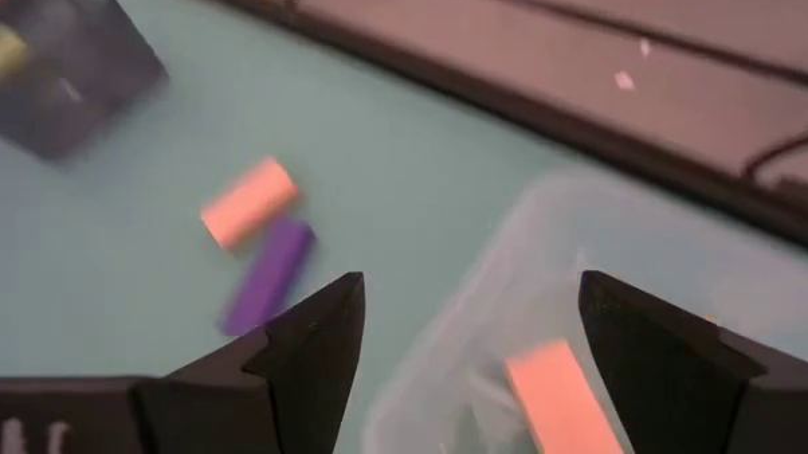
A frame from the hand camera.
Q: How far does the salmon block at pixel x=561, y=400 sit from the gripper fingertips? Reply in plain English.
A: 0.099 m from the fingertips.
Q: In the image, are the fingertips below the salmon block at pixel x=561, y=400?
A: No.
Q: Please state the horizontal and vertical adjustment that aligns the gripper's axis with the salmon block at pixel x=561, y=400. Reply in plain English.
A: The gripper should go 0.044 m to the right and 0.078 m down.
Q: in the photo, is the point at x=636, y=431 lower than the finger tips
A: Yes.
